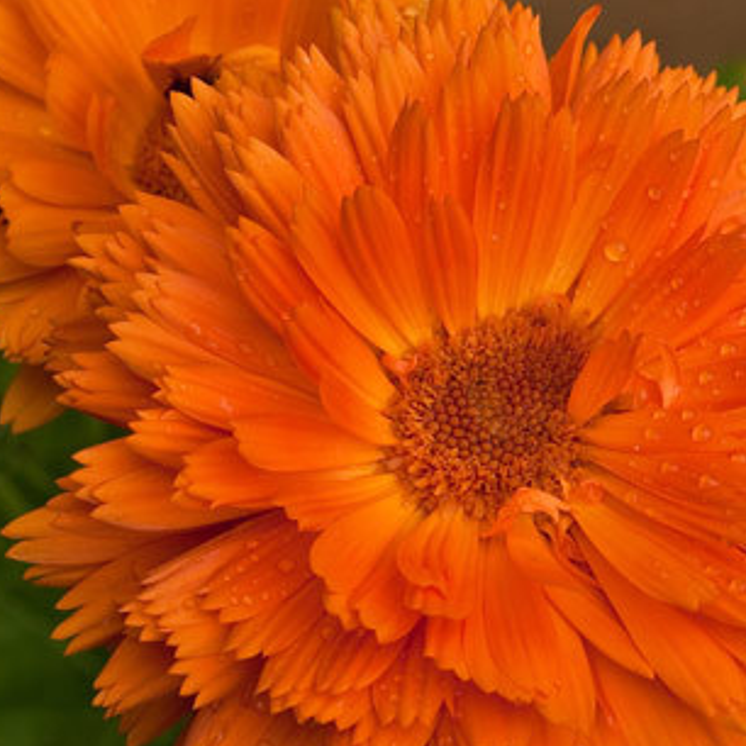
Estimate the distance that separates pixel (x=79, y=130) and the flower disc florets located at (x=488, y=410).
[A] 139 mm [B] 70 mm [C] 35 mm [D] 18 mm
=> C
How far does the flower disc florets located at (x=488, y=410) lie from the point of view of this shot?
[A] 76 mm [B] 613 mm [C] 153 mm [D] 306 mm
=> C
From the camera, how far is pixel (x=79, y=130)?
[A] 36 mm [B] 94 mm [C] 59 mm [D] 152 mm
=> D
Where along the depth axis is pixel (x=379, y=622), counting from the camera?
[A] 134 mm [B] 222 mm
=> A
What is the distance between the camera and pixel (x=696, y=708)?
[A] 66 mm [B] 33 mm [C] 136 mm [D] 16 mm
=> C
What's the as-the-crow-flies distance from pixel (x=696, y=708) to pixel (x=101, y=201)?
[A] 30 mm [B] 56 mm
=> B
